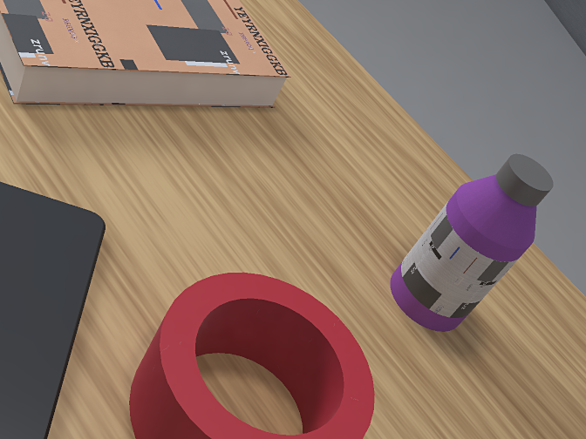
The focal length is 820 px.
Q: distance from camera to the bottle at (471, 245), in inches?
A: Approximately 18.9 in
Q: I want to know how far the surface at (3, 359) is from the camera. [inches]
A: Approximately 14.8 in
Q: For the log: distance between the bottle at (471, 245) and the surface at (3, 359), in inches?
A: Approximately 10.4 in
